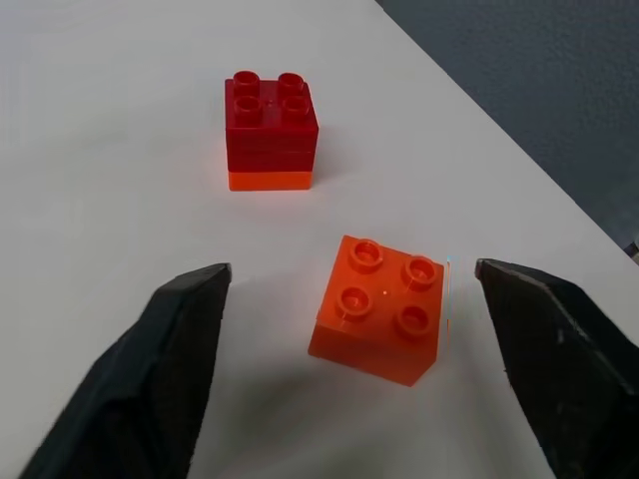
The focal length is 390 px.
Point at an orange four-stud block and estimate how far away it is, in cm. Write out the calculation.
Location: (379, 310)
Opposite edges: (365, 371), (403, 253)
Size in pixels = √((403 - 365)² + (371 - 253)²) = 124 px
Physical size ≈ 3.6 cm
Distance from the camera = focal length × physical size / size in pixels = 390 × 3.6 / 124 = 11.3 cm
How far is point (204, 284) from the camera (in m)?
0.082
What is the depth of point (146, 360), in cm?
6.0
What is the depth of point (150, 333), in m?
0.065
